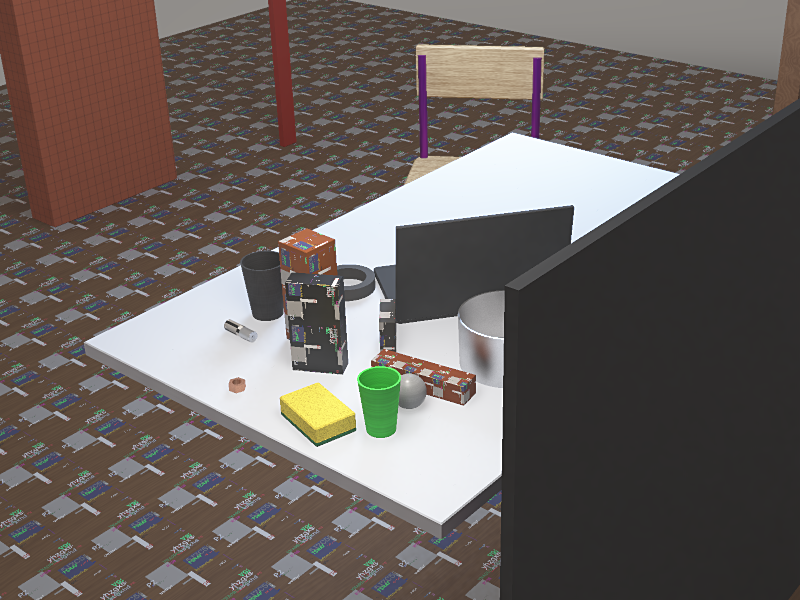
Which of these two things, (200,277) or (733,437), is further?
(200,277)

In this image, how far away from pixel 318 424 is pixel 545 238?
22.48 inches

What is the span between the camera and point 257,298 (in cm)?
210.7

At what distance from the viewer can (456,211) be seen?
2.54m

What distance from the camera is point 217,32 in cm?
720.1

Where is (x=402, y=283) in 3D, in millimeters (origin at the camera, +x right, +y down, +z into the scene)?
(4, -29, 2056)

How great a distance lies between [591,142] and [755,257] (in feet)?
11.58

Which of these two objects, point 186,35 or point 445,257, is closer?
point 445,257

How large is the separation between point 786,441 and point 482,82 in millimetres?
1879

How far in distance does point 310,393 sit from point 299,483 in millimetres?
1352

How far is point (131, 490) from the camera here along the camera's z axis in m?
3.14

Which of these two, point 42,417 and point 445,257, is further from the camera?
point 42,417

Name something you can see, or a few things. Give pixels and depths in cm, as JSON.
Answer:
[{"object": "cup", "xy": [263, 284], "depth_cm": 208.7}, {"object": "box", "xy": [432, 376], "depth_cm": 187.9}]

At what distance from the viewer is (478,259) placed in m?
2.06

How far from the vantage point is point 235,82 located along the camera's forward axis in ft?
20.66

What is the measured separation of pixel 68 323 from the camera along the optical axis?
13.045ft

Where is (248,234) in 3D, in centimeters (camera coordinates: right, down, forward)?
(-59.8, -25.9, 457.0)

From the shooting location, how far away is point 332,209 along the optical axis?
4.76 metres
